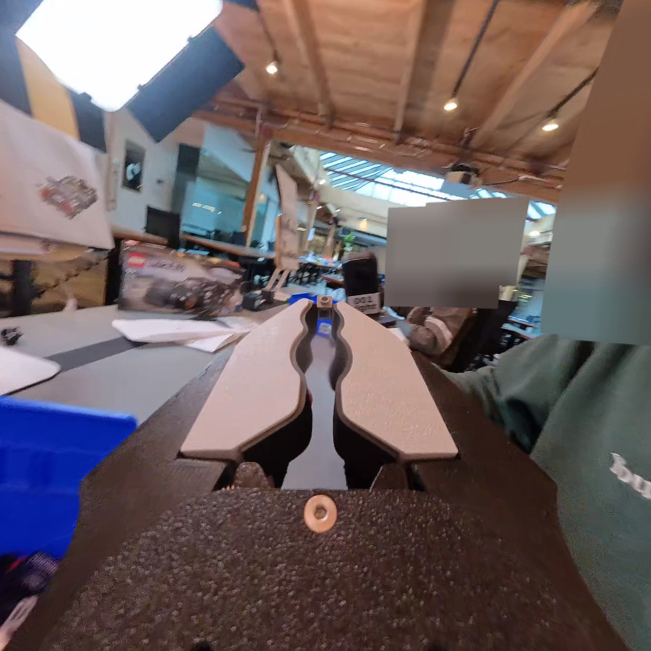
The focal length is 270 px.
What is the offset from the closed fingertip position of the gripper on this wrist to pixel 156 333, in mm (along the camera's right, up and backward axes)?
(-303, -23, -349)

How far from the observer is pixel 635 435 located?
0.714 ft

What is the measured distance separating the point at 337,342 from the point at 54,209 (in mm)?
385

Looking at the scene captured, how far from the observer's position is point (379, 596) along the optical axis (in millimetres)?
40

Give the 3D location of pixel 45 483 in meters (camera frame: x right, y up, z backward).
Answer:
(-0.166, -0.094, -0.162)

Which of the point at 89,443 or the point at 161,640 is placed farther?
the point at 89,443

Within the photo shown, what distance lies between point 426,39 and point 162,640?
434.5 cm

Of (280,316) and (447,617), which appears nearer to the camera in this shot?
(447,617)

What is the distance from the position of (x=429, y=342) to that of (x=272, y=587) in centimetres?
100.7

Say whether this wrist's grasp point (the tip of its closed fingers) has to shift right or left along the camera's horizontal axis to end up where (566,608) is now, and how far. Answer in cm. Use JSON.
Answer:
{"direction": "right", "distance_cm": 3.7}

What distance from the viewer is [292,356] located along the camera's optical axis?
91 millimetres

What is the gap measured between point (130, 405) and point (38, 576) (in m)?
0.190

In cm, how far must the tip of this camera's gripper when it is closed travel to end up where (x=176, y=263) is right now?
60.1

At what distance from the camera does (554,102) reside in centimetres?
320.5

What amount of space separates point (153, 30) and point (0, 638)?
26.79 inches

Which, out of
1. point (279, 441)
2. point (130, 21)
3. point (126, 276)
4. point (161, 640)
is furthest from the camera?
point (126, 276)

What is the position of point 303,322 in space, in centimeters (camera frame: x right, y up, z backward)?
(-0.9, 0.1, -10.9)

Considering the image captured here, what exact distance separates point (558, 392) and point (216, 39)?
73.9cm

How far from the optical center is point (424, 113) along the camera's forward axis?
403.4cm

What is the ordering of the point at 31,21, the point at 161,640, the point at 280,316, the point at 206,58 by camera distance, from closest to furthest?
the point at 161,640 < the point at 280,316 < the point at 31,21 < the point at 206,58

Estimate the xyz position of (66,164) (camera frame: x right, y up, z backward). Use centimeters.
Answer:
(-30.4, 18.8, -32.0)

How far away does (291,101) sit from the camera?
15.052 ft

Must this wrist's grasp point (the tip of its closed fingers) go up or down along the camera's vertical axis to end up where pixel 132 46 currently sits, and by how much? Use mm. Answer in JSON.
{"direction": "up", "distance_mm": 426}

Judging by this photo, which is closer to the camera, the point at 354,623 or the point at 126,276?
the point at 354,623

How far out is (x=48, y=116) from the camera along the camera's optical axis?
0.317m

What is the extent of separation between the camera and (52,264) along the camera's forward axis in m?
2.914

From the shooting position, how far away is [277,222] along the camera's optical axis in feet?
3.952
